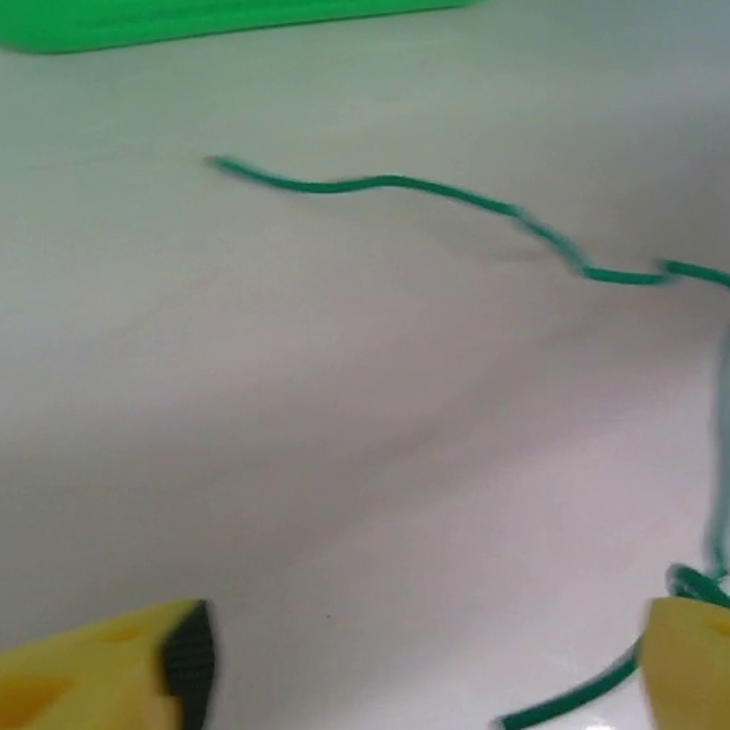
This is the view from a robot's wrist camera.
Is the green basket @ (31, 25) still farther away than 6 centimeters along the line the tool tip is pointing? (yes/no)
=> Yes
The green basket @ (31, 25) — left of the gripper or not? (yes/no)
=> Yes
